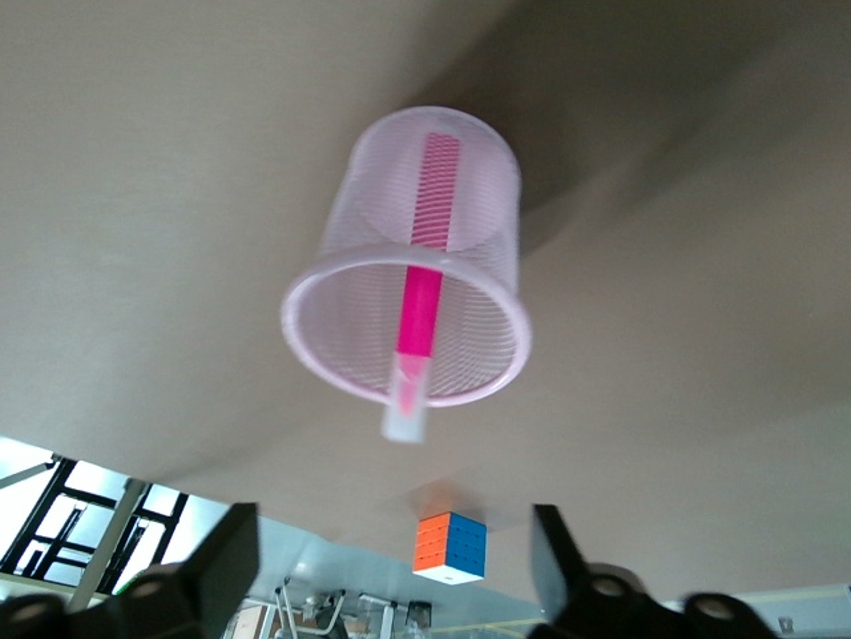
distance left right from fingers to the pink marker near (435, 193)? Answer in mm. 12 mm to the right
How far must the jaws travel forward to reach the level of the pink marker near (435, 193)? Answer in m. ~0.026 m
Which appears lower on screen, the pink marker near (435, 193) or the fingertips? the fingertips
